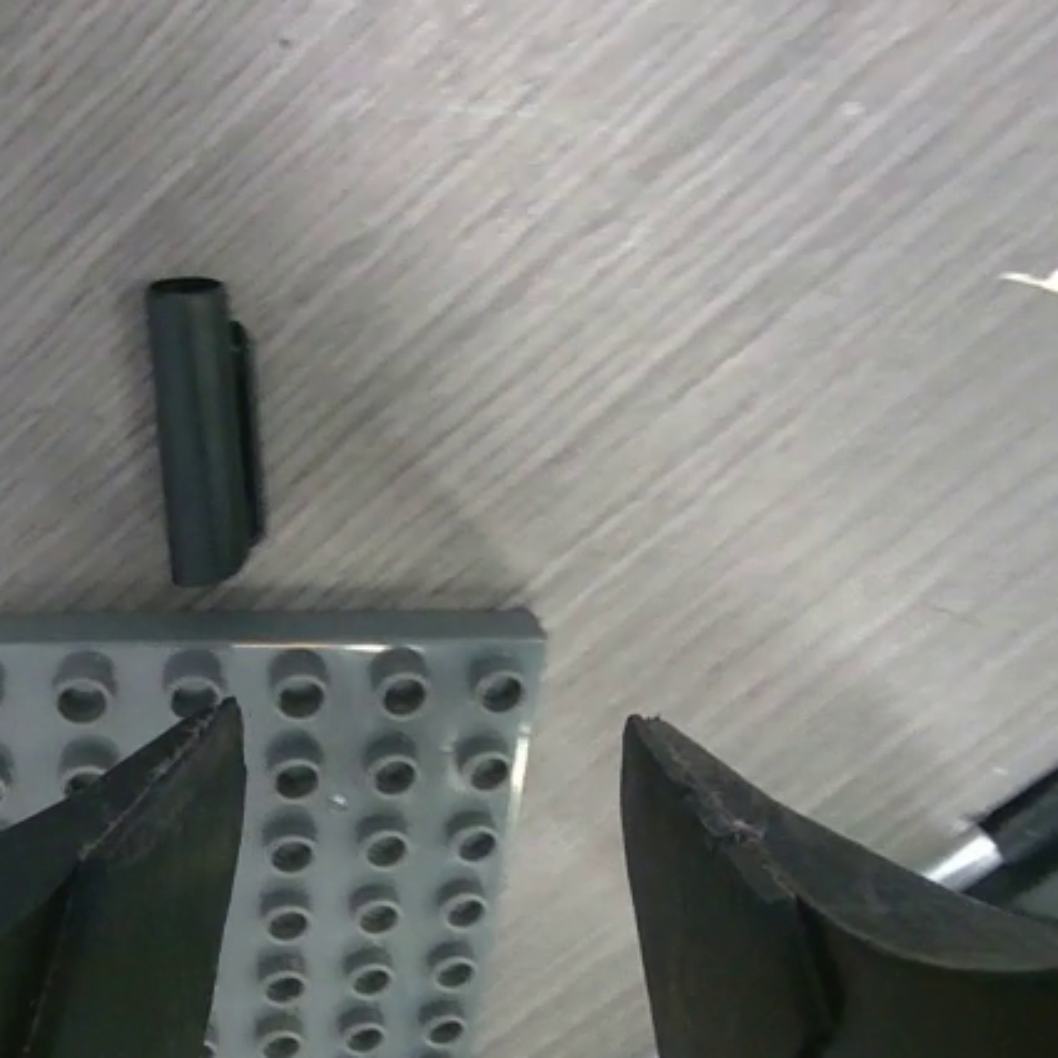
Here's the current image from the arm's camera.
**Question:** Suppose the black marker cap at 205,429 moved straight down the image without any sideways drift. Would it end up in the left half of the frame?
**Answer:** Yes.

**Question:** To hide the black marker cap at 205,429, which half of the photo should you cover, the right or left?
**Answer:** Left.

